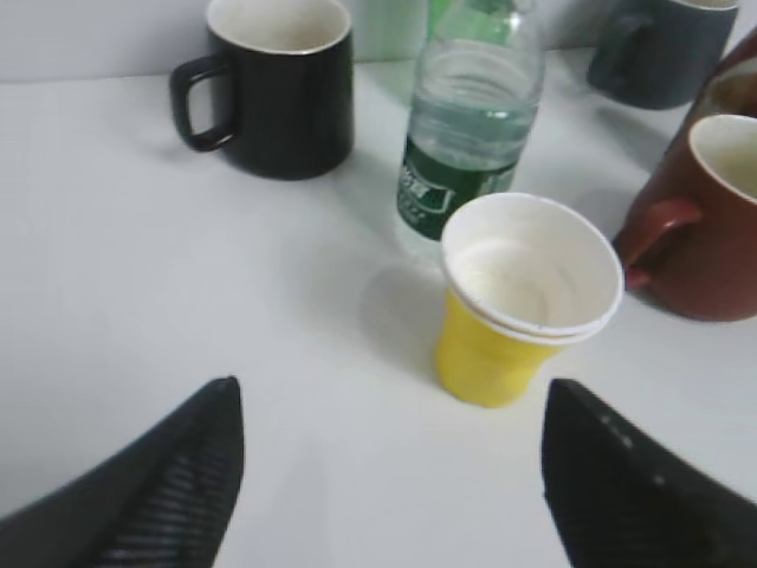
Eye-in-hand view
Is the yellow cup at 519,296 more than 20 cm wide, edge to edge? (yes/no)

No.

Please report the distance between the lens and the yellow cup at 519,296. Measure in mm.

About 260 mm.

